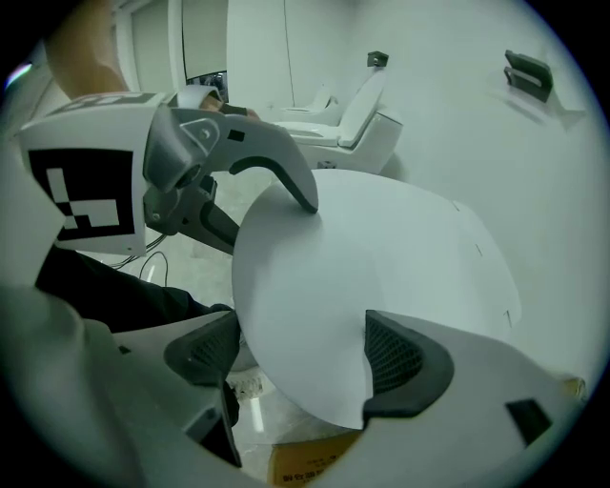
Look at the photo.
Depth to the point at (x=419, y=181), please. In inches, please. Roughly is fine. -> 24 inches
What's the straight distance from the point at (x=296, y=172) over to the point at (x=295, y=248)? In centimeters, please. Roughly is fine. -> 6 centimeters
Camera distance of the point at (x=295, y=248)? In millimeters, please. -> 119 millimeters
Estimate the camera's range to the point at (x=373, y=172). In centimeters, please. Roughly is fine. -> 70 centimeters
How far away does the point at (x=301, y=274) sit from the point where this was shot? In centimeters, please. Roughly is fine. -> 10 centimeters
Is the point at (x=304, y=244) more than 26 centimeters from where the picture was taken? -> No
